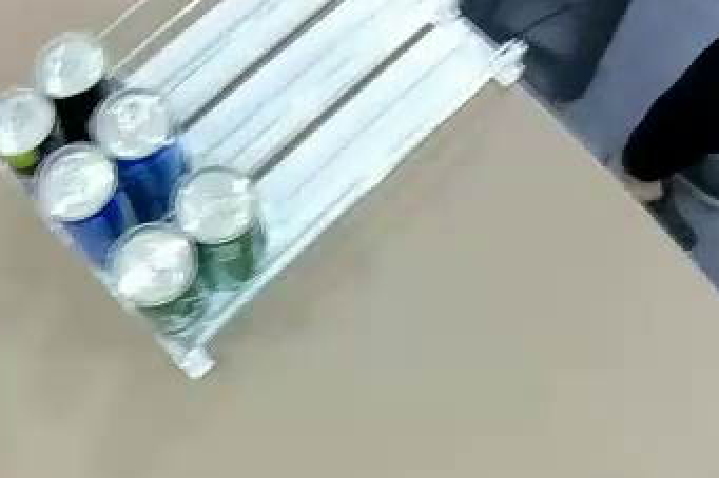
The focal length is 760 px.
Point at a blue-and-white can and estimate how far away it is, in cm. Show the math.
Location: (133, 127)
Edges: (118, 167), (177, 133)
Apparent size = √((177 − 118)² + (167 − 133)²) = 68 px
Physical size ≈ 4.3 cm
Distance = focal length × physical size ÷ apparent size = 760 × 4.3 ÷ 68 = 48.1 cm
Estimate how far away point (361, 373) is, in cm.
57.8
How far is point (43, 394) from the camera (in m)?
0.579
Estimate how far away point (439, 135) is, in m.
0.612
